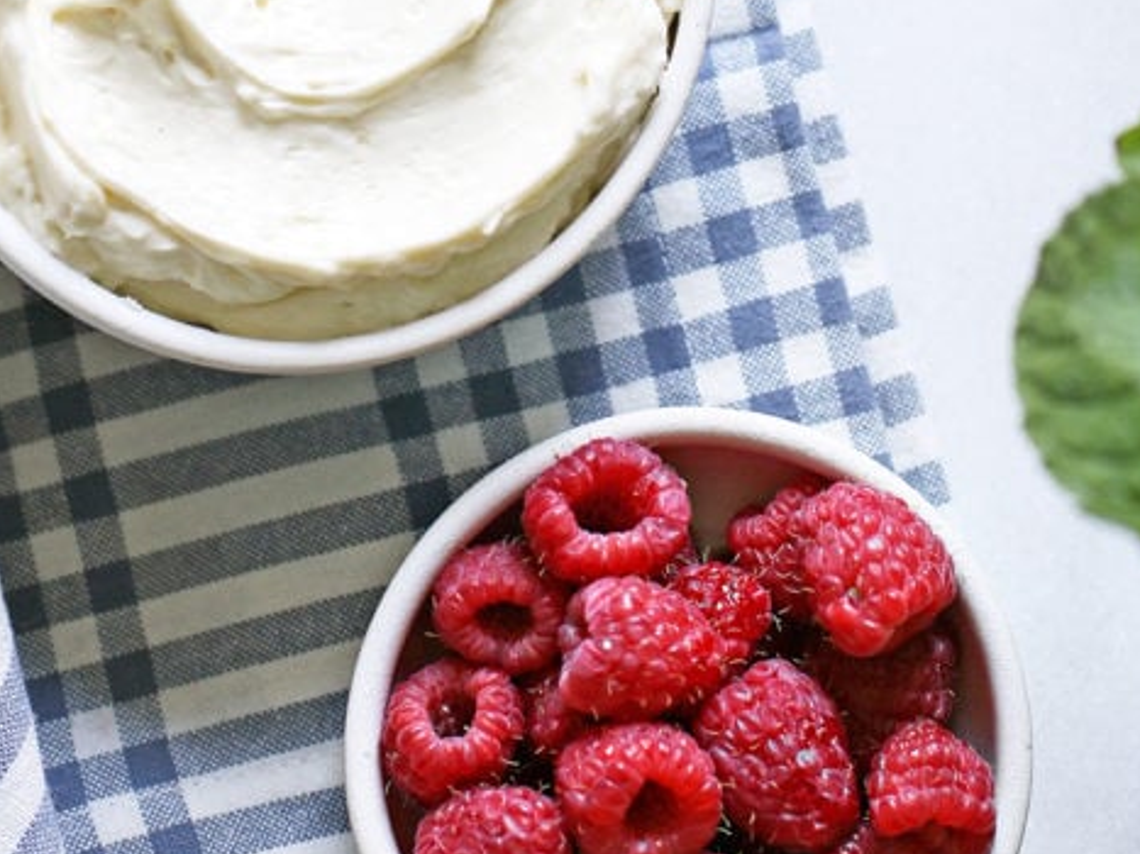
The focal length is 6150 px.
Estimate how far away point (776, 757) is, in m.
0.826
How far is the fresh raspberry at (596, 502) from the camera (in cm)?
83.9
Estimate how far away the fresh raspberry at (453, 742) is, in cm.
83.1
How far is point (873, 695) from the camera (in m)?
0.839
